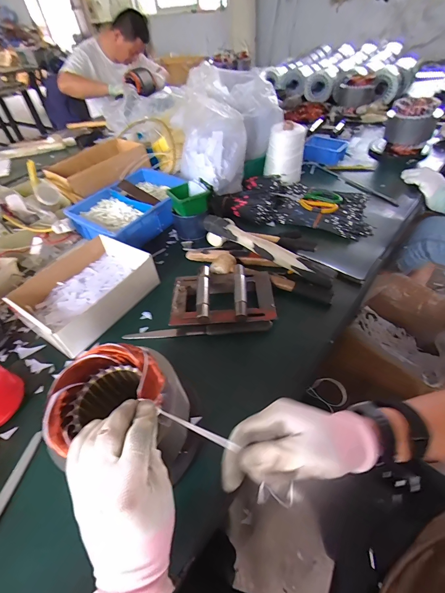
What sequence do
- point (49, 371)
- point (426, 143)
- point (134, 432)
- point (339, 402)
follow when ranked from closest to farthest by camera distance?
point (134, 432) → point (49, 371) → point (339, 402) → point (426, 143)

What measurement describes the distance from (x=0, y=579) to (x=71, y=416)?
21.8 cm

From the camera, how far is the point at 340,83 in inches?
61.85

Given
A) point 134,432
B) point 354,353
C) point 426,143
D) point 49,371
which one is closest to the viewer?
point 134,432

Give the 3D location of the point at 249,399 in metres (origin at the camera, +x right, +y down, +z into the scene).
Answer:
(0.062, 0.237, 0.665)

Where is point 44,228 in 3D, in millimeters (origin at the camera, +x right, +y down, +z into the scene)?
(-461, -178, 751)

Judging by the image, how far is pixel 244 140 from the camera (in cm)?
81.5

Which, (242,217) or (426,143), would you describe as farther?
(426,143)

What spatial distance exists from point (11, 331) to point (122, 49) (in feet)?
6.448

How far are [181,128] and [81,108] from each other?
1.867 m

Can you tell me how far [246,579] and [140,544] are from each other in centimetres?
89.2

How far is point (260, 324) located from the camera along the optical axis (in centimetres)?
53.1

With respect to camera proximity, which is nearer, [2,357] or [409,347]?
[2,357]

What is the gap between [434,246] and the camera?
1.053m

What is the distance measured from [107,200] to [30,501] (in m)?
0.704

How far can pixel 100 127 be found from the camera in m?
1.559

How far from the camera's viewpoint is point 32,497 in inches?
15.97

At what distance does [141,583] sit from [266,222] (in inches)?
28.29

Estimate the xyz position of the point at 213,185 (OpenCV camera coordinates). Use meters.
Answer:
(-0.024, -0.317, 0.825)

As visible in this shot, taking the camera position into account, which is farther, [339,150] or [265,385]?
[339,150]

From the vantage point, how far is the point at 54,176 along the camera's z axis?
801mm

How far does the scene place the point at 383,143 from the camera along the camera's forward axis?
3.580 feet

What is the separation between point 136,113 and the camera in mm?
1102
